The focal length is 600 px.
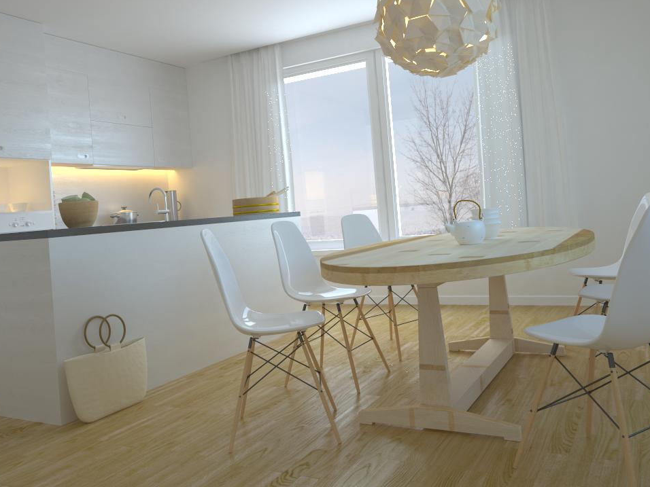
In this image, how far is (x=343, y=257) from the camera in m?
2.67

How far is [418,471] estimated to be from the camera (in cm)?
218

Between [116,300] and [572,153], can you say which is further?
[572,153]

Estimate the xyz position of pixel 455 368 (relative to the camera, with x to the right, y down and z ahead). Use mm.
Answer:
(728, 697, 3439)

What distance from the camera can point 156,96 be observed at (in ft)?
20.9

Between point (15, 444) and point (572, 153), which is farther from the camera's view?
point (572, 153)

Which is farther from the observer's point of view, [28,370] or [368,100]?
[368,100]

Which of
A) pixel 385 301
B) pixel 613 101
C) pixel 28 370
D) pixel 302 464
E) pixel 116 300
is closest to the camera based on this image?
pixel 302 464

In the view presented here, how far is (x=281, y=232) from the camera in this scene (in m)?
3.47

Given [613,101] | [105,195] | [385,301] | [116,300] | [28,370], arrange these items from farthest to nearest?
[105,195]
[385,301]
[613,101]
[116,300]
[28,370]

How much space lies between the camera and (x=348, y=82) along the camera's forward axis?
19.4ft

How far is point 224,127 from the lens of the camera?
6.59 meters

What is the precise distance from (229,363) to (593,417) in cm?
222

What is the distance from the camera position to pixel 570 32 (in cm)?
484

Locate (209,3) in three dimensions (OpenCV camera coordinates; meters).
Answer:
(-0.94, -1.96, 4.78)

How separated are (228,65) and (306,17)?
1.39 m

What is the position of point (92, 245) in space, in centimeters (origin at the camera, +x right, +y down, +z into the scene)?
(-122, 1, 314)

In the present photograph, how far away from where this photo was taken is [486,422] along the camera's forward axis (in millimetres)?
2418

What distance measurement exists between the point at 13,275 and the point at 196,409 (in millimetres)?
1157

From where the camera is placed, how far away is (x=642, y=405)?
2647mm

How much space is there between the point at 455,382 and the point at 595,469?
2.73 ft

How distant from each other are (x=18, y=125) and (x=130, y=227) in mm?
2096

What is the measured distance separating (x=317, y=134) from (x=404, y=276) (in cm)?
424
